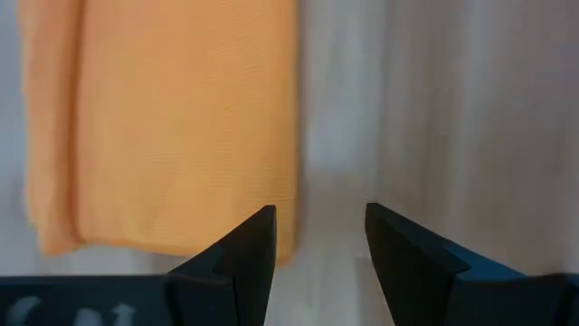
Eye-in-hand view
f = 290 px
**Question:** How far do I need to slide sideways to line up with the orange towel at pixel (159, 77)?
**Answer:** Roughly 8.5cm left.

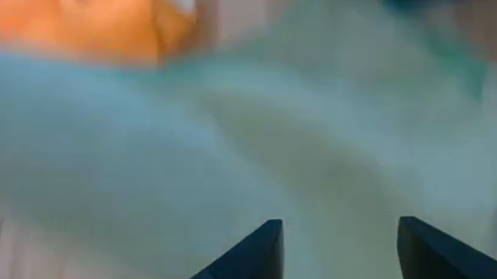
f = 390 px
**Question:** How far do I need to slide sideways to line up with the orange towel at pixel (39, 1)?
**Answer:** Roughly 27.0cm left.

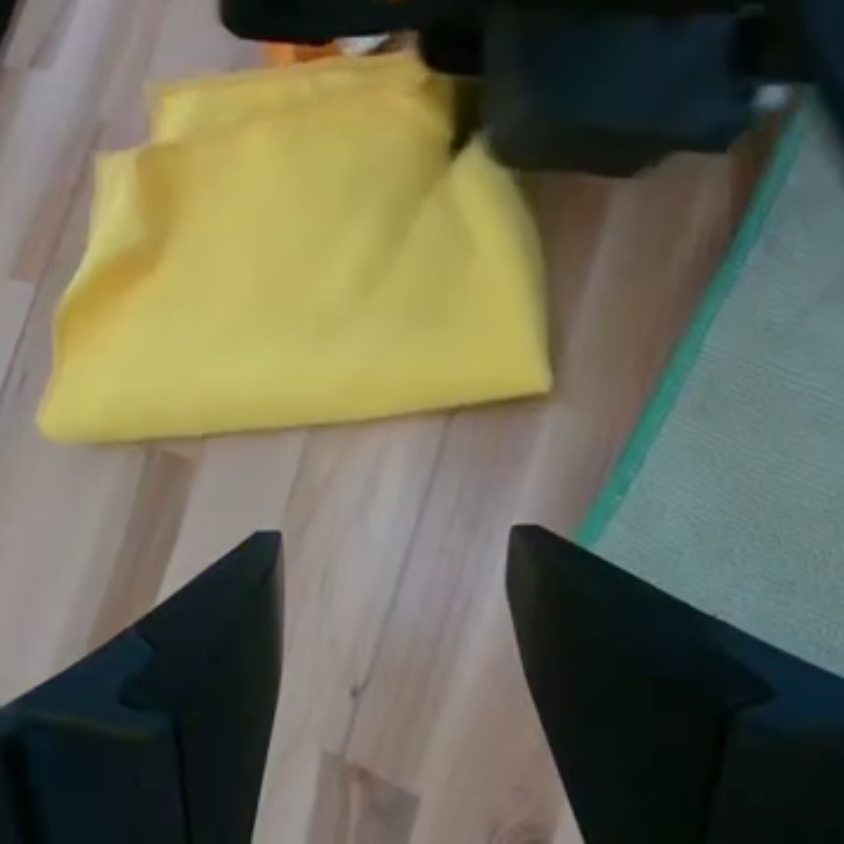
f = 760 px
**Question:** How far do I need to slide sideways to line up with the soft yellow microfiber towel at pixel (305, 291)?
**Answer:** Roughly 1.7cm left.

